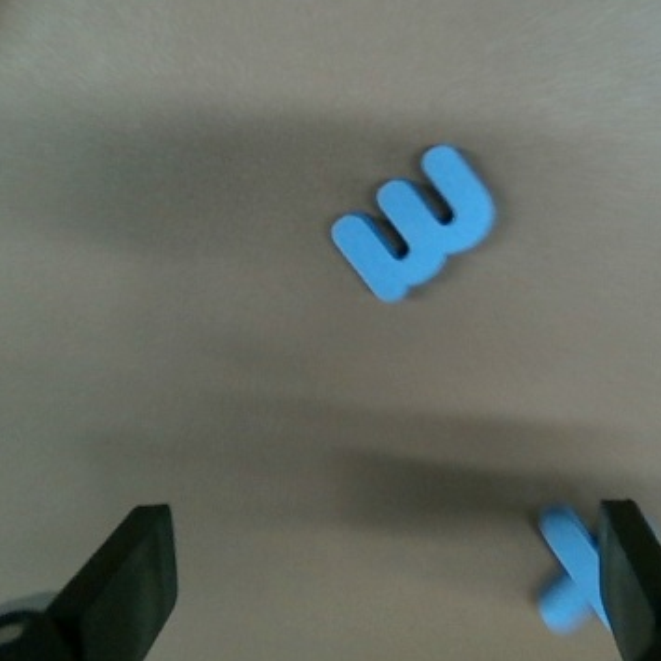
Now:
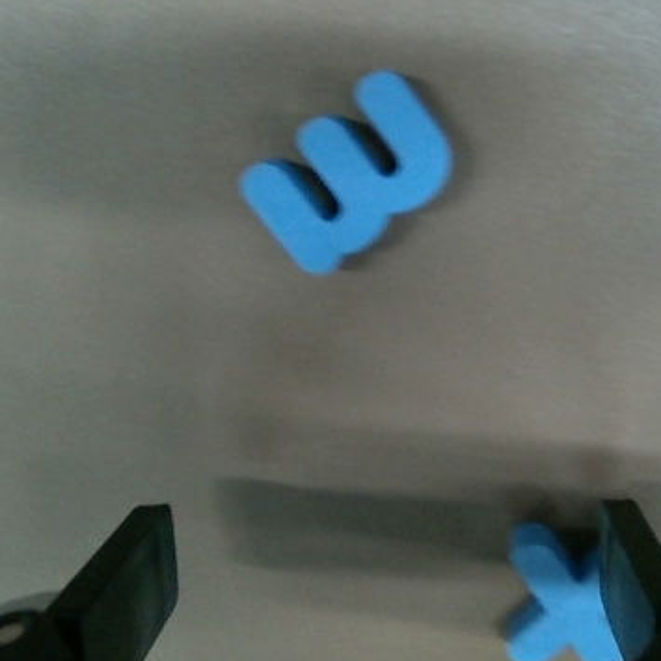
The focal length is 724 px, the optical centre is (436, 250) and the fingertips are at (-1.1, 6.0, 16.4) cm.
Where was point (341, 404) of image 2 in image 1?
[402, 405]
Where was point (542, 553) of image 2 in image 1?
[568, 530]
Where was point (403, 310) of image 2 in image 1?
[454, 329]
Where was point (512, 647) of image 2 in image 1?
[545, 609]
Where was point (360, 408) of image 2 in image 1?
[417, 409]
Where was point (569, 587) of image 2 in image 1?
[591, 561]
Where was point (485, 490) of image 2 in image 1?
[519, 478]
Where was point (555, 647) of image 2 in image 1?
[581, 612]
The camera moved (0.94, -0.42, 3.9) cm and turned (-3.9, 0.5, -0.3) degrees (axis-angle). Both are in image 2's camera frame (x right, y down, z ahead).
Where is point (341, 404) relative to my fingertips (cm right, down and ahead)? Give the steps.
Match in image 1: (402, 405)
Lens distortion: small
Without the rotation = (402, 405) rotated by (3.9, -0.5, 0.3) degrees = (395, 354)
Parallax in x = 395 - 341 = 54 px
Pixels from centre = 395 - 436 = -41 px
Depth = (focal length * move right - pixels from centre * move ahead) / parallax = (724 * 0.94 - (-41) * 3.9) / 54 = (680.56 - (-159.9)) / 54 = 840.46 / 54 = 15.6 cm
Right of the camera = (x - centre x) * depth / focal length = (341 - 436) * 15.6 / 724 = -2.0 cm
Down from the camera = (y - centre y) * depth / focal length = (404 - 250) * 15.6 / 724 = 3.3 cm
From the fingertips = (right, down, depth) - fingertips = (-2.0, 3.3, 15.6) - (-1.1, 6.0, 16.4) = (-0.9, -2.7, -0.8) cm
Between the fingers? no
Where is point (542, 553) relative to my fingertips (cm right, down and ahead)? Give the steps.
Match in image 1: (568, 530)
Lens distortion: small
Without the rotation = (568, 530) rotated by (3.9, -0.5, 0.3) degrees = (557, 475)
Parallax in y = 475 - 553 = -78 px
Pixels from centre = 475 - 250 = 225 px
Depth = (focal length * move down - pixels from centre * move ahead) / parallax = (724 * (-0.42) - 225 * 3.9) / (-78) = (-304.08 - 877.5) / (-78) = -1181.58 / (-78) = 15.1 cm
Right of the camera = (x - centre x) * depth / focal length = (542 - 436) * 15.1 / 724 = 2.2 cm
Down from the camera = (y - centre y) * depth / focal length = (553 - 250) * 15.1 / 724 = 6.3 cm
From the fingertips = (right, down, depth) - fingertips = (2.2, 6.3, 15.1) - (-1.1, 6.0, 16.4) = (3.3, 0.3, -1.3) cm
Between the fingers? maybe
